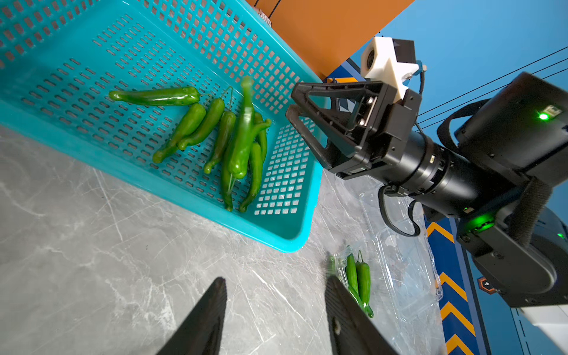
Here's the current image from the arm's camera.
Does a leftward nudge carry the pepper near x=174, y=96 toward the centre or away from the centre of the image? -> Away from the centre
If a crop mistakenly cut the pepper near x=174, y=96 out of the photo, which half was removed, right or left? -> Left
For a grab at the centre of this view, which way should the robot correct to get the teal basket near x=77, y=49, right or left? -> Left
